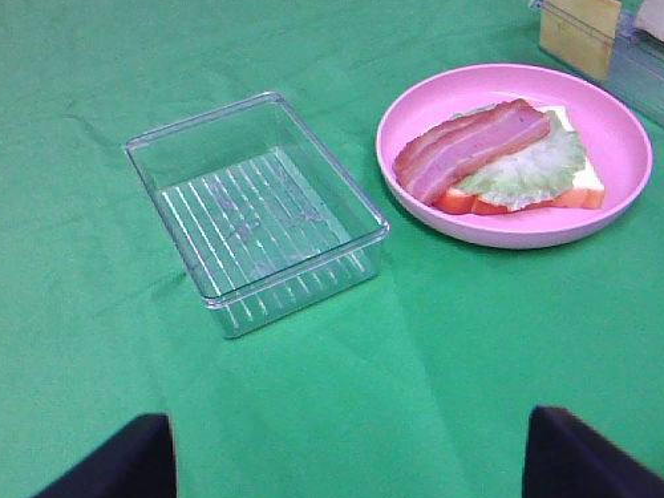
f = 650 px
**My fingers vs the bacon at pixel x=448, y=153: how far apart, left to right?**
right: 8.4 cm

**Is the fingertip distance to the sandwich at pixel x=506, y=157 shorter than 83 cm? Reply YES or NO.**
YES

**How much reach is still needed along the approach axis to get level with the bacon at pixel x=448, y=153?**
40.5 cm

